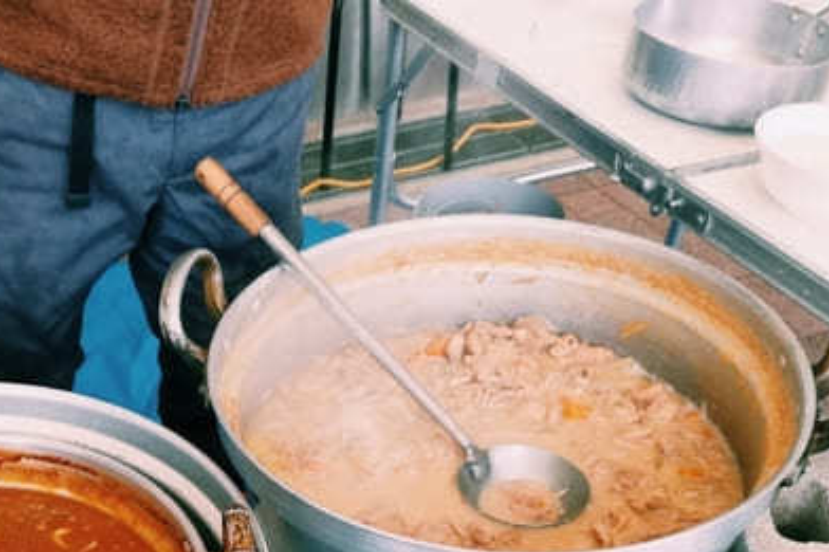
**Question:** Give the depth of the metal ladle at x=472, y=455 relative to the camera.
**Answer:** 1.54 m

